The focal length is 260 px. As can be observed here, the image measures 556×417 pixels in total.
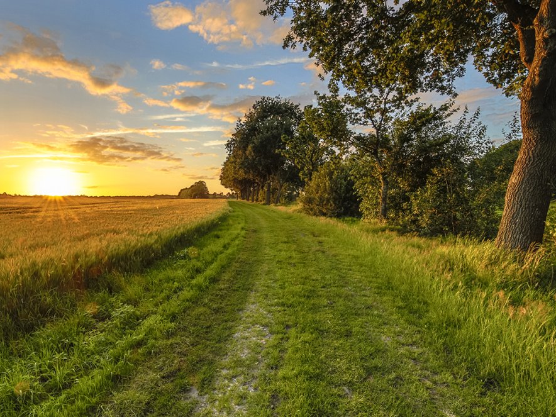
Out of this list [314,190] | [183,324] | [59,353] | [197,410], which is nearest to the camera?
[197,410]

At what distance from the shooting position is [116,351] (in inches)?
144

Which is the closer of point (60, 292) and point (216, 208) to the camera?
point (60, 292)

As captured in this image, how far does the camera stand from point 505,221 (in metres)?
8.47

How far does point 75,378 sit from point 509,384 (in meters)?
5.69

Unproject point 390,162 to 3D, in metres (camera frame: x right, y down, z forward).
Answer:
(6.75, -2.84, 16.86)

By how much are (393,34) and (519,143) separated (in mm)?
42547

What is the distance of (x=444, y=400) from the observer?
3.37m

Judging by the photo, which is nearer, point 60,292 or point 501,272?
point 60,292

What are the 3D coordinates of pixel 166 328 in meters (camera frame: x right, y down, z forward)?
(-2.02, 2.16, 4.45)

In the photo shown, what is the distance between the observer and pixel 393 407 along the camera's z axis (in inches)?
124

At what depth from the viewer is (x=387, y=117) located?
54.4ft

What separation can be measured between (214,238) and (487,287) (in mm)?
10398

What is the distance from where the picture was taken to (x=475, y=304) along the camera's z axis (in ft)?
18.1

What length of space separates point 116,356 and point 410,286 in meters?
6.67

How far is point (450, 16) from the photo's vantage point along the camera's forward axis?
8.25 metres

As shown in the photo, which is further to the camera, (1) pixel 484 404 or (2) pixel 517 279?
(2) pixel 517 279

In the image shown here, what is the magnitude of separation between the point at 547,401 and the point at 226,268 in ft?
22.5

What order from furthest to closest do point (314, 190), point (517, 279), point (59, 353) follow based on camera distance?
point (314, 190), point (517, 279), point (59, 353)

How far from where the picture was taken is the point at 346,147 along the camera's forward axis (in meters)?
17.7

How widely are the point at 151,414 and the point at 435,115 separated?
18.0 metres

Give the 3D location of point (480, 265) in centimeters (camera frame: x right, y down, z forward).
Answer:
(520, 149, 739)

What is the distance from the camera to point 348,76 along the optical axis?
37.7 ft
